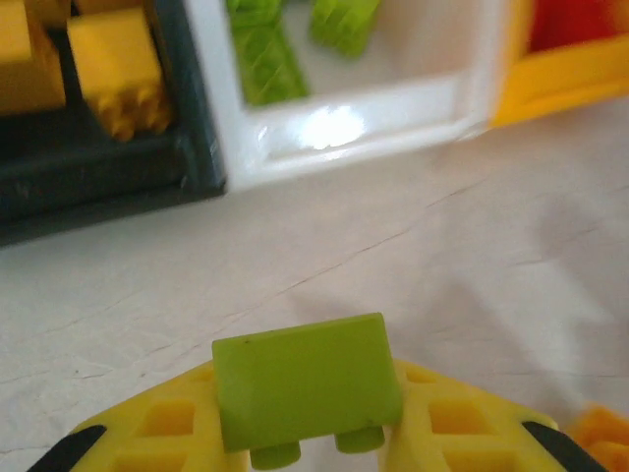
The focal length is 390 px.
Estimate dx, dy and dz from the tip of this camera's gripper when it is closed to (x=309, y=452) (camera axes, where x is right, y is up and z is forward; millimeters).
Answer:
(-1, -49, 57)

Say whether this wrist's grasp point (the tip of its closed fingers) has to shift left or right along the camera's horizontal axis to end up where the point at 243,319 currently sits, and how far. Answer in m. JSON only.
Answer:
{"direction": "left", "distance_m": 0.029}

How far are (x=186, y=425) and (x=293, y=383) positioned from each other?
24mm

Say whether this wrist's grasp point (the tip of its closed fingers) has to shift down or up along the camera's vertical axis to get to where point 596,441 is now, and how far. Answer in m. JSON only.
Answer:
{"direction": "down", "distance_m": 0.043}

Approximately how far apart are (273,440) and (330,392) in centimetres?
1.2

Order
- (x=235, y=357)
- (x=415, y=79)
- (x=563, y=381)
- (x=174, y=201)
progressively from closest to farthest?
(x=235, y=357) → (x=174, y=201) → (x=563, y=381) → (x=415, y=79)

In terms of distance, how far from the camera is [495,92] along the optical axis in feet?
0.55

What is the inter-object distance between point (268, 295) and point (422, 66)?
140mm

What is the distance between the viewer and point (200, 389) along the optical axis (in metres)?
0.08

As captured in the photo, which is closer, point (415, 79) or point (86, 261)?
point (86, 261)

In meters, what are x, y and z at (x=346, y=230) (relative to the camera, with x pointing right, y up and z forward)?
(0.018, 0.003, 0.184)

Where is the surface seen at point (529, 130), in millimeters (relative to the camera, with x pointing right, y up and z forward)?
(126, 61, 219)

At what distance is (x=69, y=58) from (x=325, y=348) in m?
0.21

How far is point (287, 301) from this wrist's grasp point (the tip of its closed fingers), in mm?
78

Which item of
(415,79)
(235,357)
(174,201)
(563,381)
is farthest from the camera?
(415,79)

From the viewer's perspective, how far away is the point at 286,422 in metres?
0.06

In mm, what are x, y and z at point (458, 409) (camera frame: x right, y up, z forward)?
(27, -31, 68)

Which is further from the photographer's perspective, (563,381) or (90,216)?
(563,381)

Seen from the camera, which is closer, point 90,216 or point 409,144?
point 90,216

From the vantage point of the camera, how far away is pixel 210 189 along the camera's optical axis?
0.15 metres

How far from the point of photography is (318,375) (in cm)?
6.6

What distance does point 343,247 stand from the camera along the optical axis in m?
0.18

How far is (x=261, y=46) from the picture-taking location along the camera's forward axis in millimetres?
199

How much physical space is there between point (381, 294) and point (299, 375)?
0.377ft

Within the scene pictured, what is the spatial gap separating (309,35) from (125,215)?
0.15m

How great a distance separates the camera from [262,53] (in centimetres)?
19.7

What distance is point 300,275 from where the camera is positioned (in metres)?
0.17
